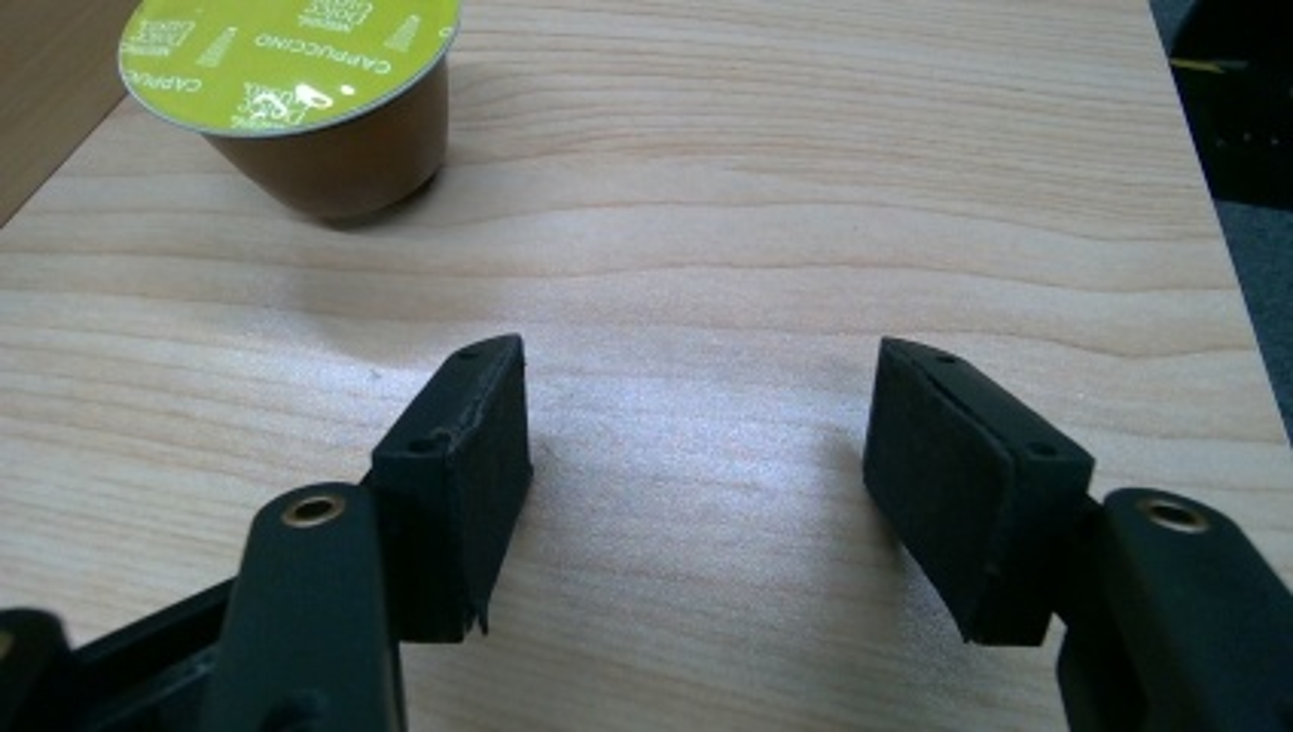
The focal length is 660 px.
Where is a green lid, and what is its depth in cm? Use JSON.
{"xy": [245, 68], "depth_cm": 10.0}
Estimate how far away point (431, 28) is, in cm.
10.6
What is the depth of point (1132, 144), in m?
0.145
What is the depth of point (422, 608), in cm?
7.1
